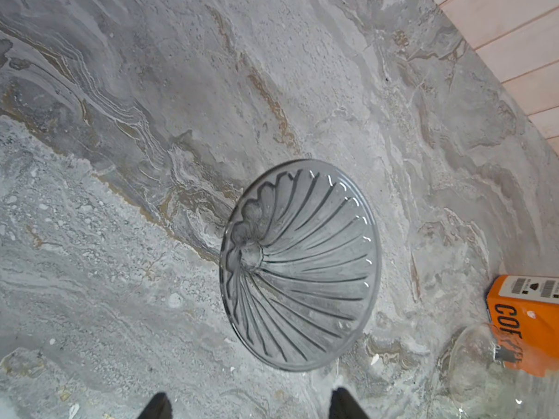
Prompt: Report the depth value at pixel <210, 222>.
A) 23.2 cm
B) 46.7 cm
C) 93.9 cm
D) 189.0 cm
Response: A

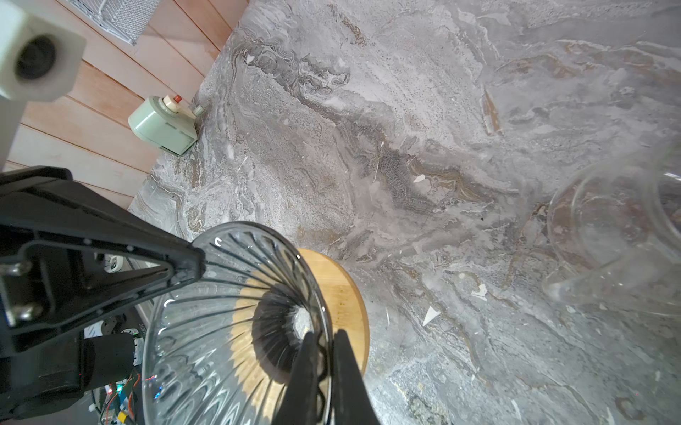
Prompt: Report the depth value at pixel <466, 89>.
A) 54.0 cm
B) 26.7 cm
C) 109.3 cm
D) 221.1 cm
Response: B

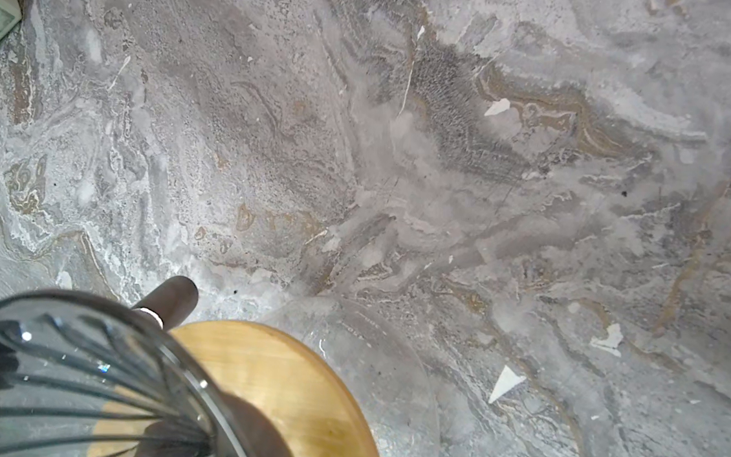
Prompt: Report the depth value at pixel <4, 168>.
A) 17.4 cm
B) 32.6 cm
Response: B

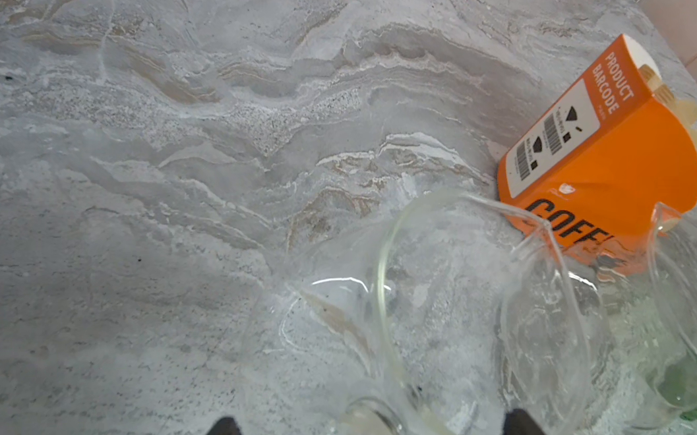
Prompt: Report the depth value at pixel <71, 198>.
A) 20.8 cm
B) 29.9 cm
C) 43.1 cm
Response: A

